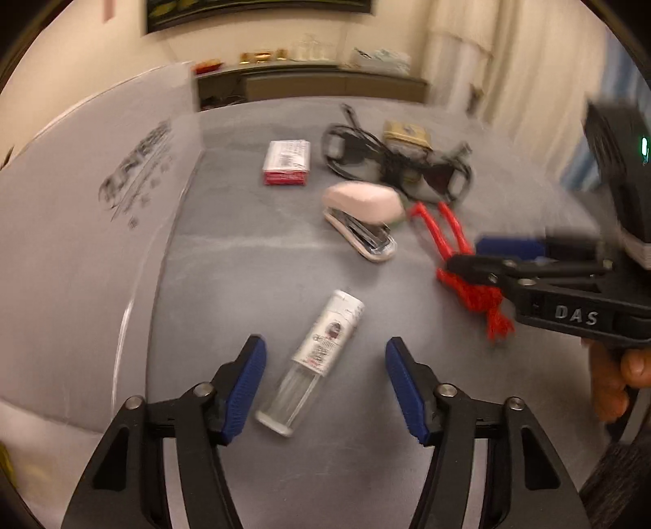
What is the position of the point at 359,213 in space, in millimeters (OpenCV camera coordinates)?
(20, -37, 145)

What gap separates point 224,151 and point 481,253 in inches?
11.41

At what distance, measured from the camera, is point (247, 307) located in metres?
0.139

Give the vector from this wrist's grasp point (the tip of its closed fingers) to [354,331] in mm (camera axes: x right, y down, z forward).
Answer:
(16, -4, 4)

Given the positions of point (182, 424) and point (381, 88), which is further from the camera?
point (381, 88)

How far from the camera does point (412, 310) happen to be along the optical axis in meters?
0.144

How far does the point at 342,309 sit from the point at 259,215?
10.5cm

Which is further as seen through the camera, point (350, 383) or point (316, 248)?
point (316, 248)

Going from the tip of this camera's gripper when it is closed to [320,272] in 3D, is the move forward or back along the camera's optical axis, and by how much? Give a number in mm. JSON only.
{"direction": "forward", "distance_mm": 26}

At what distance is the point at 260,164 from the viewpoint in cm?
23.4

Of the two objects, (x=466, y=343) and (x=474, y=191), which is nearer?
(x=466, y=343)

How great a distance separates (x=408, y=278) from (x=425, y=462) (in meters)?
0.113

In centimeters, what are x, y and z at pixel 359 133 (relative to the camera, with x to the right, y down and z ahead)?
(2.9, -12.4, 19.2)

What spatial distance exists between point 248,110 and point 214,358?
0.416 metres

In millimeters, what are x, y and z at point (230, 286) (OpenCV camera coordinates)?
(-58, 7, 146)

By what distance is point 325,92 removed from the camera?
1147 mm

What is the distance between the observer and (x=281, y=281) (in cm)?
15.1

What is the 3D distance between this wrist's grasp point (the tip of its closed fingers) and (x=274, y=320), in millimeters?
30

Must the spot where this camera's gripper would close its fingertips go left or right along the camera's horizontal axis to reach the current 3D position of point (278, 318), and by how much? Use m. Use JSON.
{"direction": "left", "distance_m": 0.026}

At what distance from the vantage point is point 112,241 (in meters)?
0.088

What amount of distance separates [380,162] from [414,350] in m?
0.159

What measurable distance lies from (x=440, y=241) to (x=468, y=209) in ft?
0.285

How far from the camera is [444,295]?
0.152 metres

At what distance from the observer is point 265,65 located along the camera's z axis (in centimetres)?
97.9

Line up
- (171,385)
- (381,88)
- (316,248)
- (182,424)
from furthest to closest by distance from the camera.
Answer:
(381,88) → (316,248) → (171,385) → (182,424)

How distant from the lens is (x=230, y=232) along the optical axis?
0.173m

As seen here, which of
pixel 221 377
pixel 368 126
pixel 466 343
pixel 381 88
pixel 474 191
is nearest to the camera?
pixel 221 377
